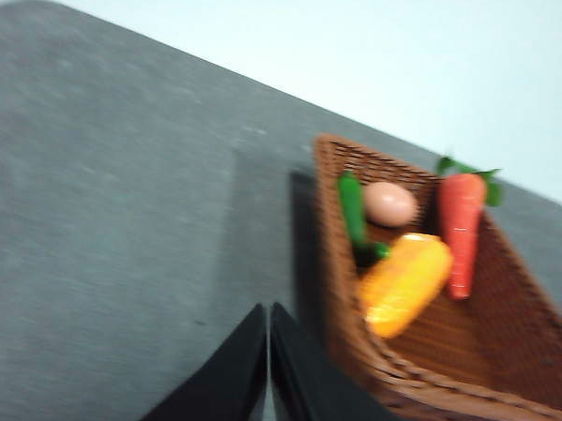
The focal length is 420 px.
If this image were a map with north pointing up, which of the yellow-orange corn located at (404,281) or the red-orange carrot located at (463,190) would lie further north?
the red-orange carrot
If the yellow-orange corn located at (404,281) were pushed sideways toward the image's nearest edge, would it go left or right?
right
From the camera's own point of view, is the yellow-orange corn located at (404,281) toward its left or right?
right
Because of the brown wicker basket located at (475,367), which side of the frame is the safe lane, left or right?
left
